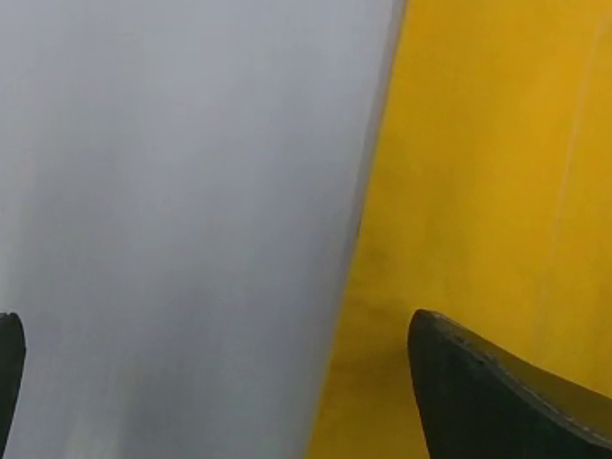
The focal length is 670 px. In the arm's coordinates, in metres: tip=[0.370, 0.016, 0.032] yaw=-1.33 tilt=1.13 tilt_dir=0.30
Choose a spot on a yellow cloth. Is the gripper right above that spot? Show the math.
Yellow cloth: pixel (561, 188)
Where the gripper would land: (221, 340)
Offset right in the picture ≈ 0.082 m
Offset up in the picture ≈ 0.035 m
Picture right, in the arm's axes = (cos(yaw), sin(yaw)) = (cos(-1.33), sin(-1.33)) = (0.238, -0.971)
Picture up, in the arm's axes = (-sin(yaw), cos(yaw)) = (0.971, 0.238)
Move = offset right · picture right + offset up · picture up = 0.082 · (0.238, -0.971) + 0.035 · (0.971, 0.238) = (0.054, -0.071) m
Goal = tip + move = (0.370, 0.016) + (0.054, -0.071) = (0.424, -0.055) m
Distance to move = √(0.054² + (-0.071)²) = 0.089 m
Lined up (within 0.02 m)? 0.089 ≥ 0.02, so no
